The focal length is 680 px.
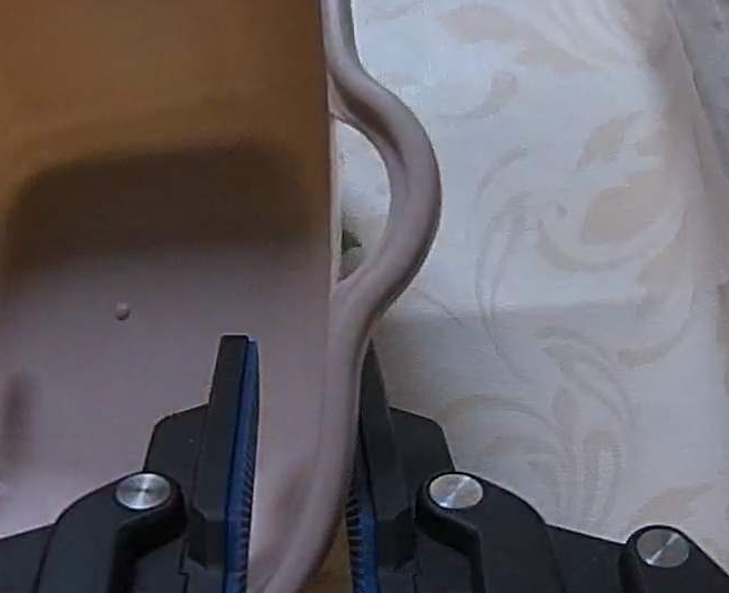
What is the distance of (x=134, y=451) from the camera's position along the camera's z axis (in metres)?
0.144

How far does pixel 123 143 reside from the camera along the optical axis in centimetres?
15.5

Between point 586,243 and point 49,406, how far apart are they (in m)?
0.125

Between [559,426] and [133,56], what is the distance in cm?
12.2

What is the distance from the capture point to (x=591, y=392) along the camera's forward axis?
13.3 centimetres

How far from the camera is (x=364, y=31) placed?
0.159 m

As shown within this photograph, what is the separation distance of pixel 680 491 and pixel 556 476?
0.026m

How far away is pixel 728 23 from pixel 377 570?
0.106 m

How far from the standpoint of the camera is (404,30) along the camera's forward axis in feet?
0.513

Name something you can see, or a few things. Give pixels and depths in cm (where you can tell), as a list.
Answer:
- dish (123, 120): 15.3 cm
- handle (400, 196)

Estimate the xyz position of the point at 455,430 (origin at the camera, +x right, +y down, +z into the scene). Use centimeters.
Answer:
(1.9, 2.8, 13.8)

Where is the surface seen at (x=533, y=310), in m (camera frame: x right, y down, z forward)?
(0.035, 0.003, 0.139)

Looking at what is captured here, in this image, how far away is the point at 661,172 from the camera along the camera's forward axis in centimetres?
13.6

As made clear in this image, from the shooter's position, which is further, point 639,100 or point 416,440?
point 639,100

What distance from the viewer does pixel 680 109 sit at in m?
0.133

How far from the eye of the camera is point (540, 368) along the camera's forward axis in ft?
0.448
